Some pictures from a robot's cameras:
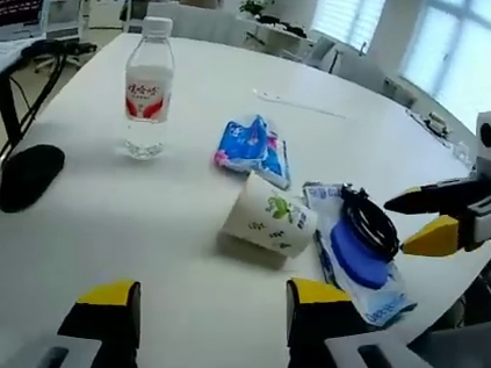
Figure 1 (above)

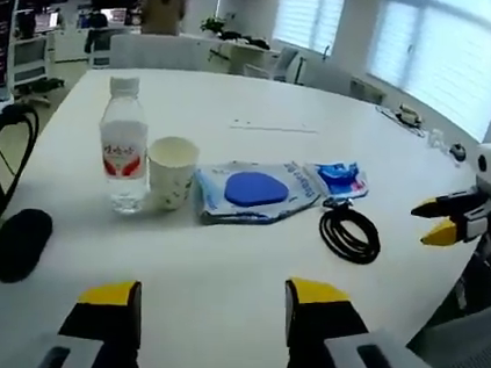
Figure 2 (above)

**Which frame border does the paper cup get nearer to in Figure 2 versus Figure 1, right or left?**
Left

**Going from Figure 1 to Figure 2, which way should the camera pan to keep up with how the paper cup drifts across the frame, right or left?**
Left

